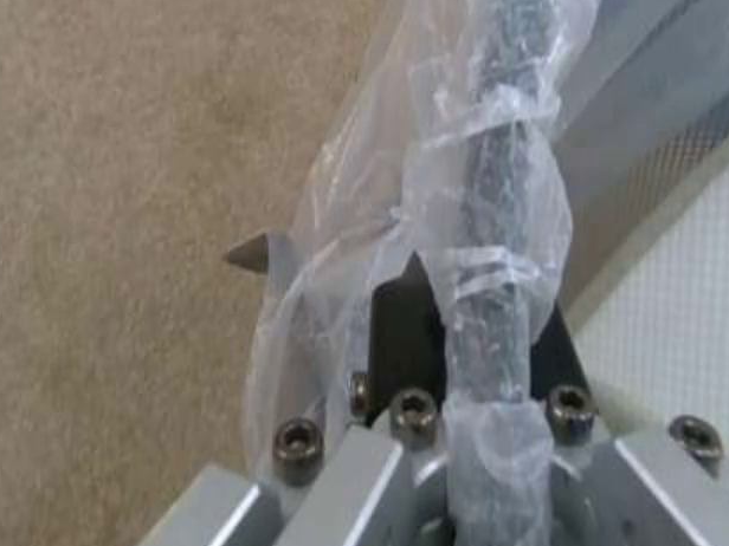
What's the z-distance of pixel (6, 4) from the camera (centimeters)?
The depth is 49.3 cm.
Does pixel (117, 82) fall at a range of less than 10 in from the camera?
No.
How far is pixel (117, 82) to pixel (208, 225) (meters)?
About 0.127 m.
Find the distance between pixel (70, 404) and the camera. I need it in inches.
Its depth is about 15.3 in.
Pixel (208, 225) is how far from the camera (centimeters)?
The depth is 44.4 cm.
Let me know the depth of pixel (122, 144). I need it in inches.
Pixel (122, 144) sits about 18.1 in away.
